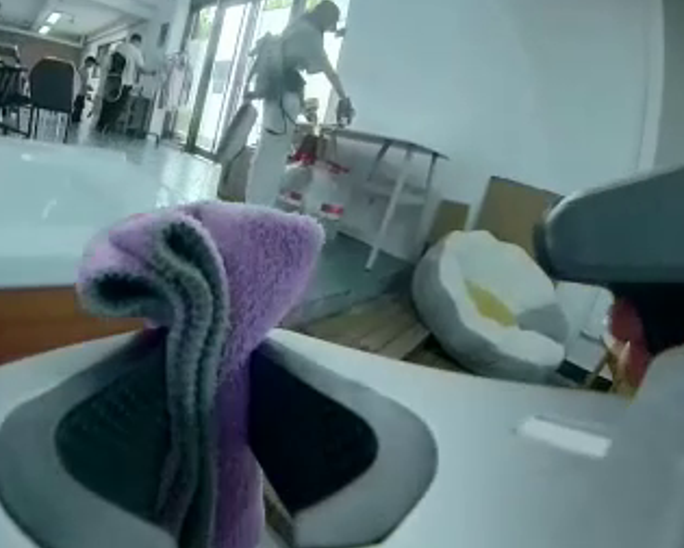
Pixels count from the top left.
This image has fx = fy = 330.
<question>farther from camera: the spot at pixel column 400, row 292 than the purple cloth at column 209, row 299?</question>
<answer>Yes</answer>
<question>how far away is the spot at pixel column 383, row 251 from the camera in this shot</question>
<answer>Its depth is about 2.41 m.</answer>
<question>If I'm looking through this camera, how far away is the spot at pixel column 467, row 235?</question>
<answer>Roughly 1.97 m.</answer>
